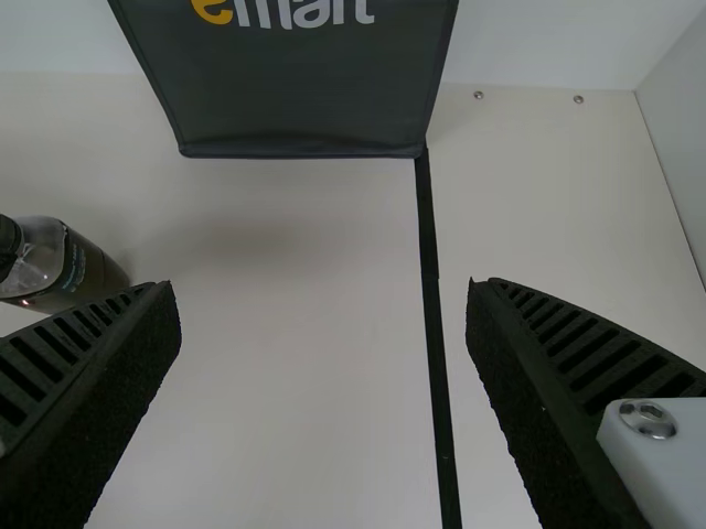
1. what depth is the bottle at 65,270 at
13.2in.
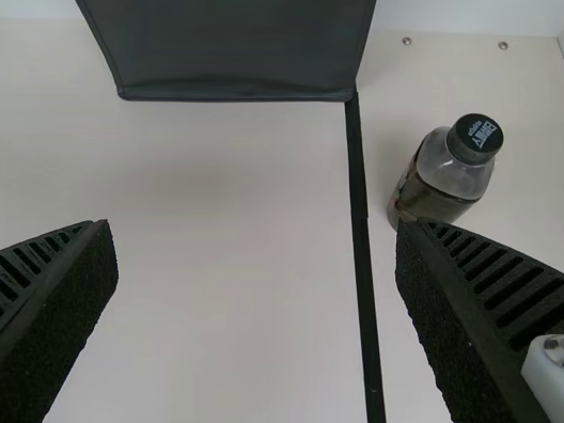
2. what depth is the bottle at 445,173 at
13.7in.
